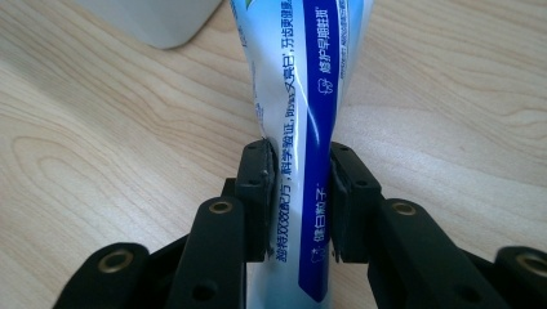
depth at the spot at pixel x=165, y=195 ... 14.6 cm
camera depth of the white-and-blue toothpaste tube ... 8.0 cm
